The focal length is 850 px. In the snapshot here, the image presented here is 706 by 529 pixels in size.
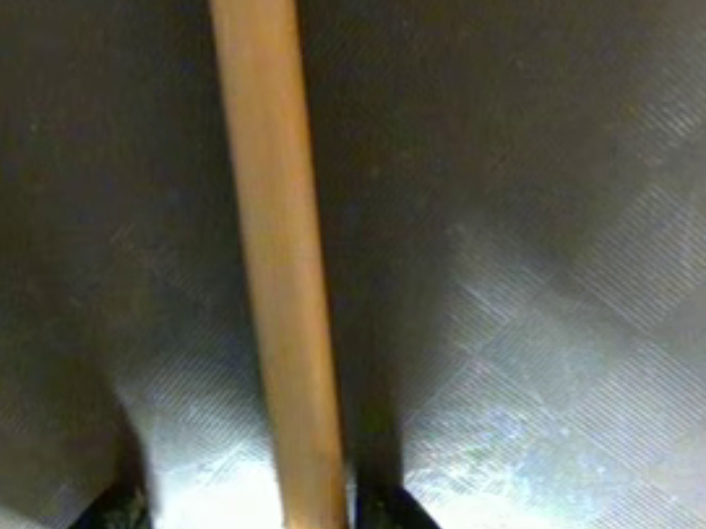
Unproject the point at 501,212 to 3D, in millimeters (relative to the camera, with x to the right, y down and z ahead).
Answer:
(14, -5, 84)

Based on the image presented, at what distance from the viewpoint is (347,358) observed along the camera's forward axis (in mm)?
88

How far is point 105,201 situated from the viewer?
0.078 m

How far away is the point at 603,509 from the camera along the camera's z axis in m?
0.100

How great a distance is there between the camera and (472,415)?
3.66 inches

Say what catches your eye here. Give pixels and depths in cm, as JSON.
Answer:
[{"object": "thin wooden chopsticks", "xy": [251, 76], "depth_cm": 7.3}]

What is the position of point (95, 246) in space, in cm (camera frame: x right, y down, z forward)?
(-2.5, -0.2, 8.0)

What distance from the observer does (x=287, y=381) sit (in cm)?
8.5

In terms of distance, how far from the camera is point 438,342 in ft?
0.291

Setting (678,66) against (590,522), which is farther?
(590,522)

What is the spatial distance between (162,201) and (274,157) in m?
0.012

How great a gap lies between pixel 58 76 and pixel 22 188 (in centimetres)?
1.1

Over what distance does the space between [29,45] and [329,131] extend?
0.028 metres

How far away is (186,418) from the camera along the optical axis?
0.088 m

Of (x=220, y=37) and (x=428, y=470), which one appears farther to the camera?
(x=428, y=470)

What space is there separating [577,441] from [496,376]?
0.042ft

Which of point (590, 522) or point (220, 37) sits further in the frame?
point (590, 522)

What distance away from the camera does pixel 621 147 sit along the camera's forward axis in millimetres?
82
